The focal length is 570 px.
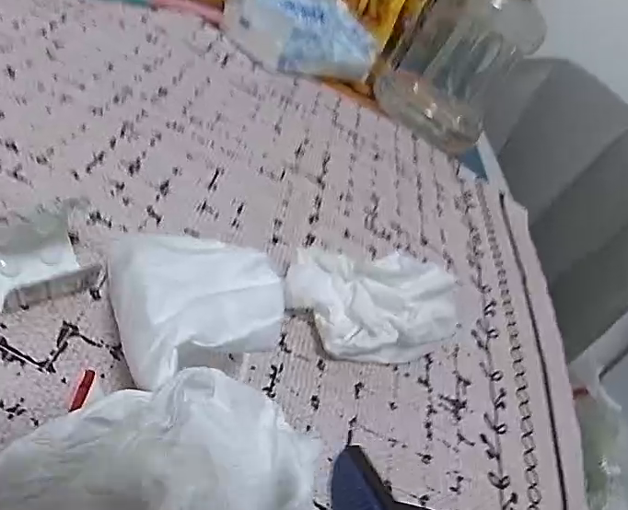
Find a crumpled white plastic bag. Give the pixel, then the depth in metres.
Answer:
(157, 467), 0.124 metres

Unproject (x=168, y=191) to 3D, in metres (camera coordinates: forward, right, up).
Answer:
(0.284, -0.074, 0.034)

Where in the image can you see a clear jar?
(465, 52)

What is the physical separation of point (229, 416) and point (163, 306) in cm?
4.1

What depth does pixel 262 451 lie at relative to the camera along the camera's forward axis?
0.143m

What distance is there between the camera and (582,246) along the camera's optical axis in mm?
755

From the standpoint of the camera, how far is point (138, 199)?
26.7 centimetres

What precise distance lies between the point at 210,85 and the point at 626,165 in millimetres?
660

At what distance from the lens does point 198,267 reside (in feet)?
0.594

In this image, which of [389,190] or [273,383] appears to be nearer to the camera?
[273,383]

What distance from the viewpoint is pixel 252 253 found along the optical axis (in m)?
0.195

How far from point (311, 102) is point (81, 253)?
0.967 ft

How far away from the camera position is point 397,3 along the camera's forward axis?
660 mm

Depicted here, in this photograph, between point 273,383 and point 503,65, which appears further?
point 503,65

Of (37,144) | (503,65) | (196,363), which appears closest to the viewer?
(196,363)

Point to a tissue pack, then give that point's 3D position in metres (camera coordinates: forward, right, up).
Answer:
(303, 28), at (0.465, 0.000, 0.195)

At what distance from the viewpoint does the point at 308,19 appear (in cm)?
47.0

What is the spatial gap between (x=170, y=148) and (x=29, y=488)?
0.227 m

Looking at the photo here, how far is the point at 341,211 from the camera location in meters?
0.358

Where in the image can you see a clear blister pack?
(31, 260)

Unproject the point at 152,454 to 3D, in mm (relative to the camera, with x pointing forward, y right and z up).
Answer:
(126, -38, -48)
